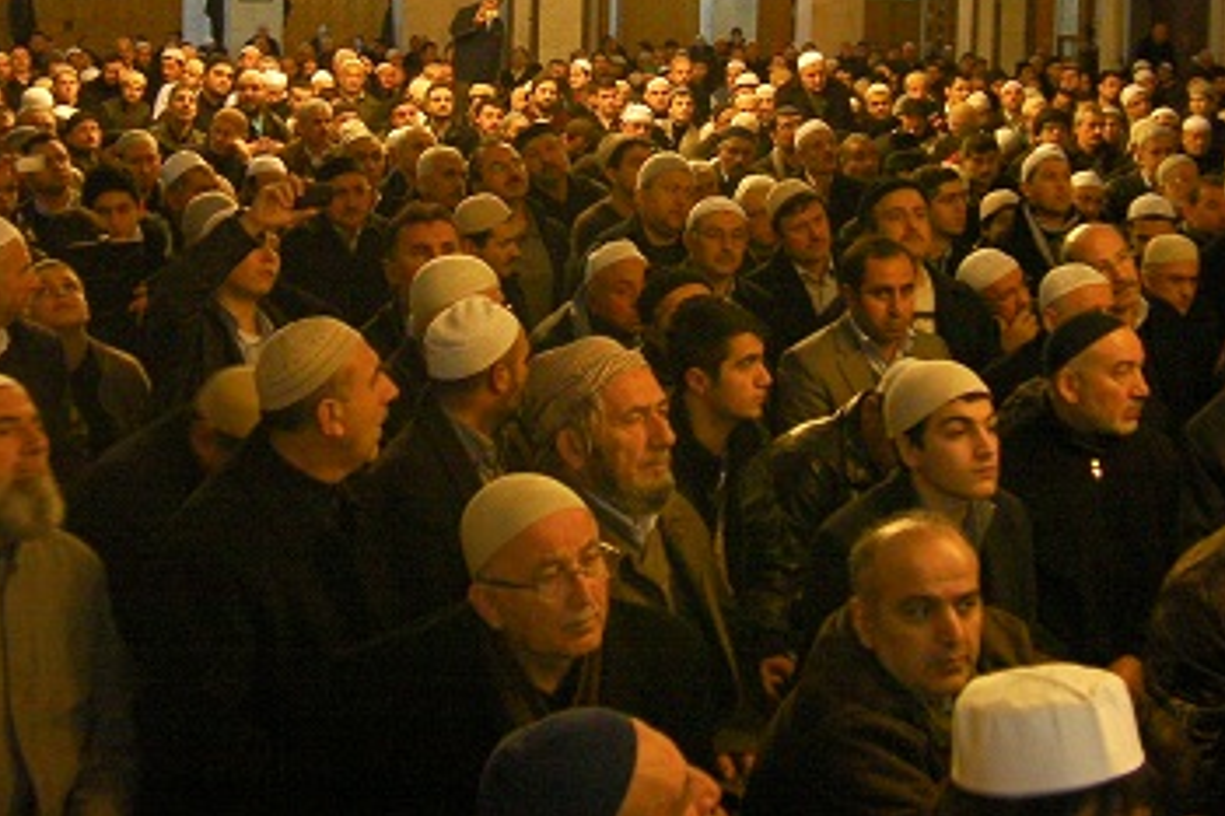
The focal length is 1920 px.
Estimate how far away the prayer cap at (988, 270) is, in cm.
505.0
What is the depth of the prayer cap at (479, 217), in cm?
575.0
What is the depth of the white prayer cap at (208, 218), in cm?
600.0
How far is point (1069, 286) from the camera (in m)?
4.747
